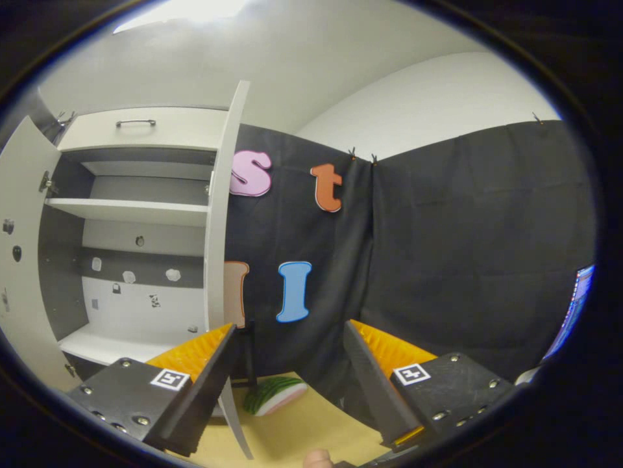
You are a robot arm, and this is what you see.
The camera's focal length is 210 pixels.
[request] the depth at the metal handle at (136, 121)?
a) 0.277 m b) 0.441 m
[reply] a) 0.277 m
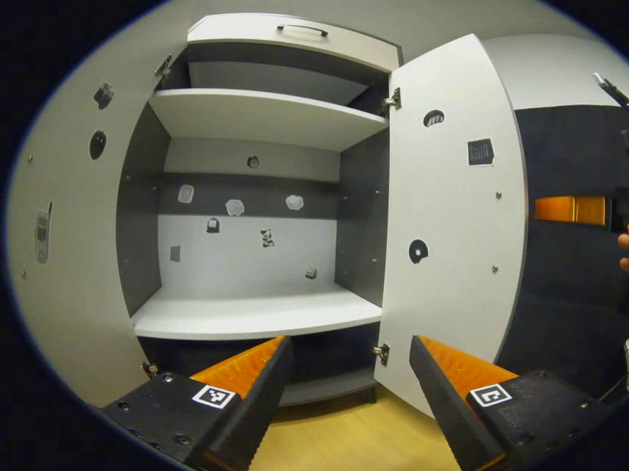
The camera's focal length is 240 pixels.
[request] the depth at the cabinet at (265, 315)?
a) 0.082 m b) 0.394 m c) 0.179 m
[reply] b) 0.394 m
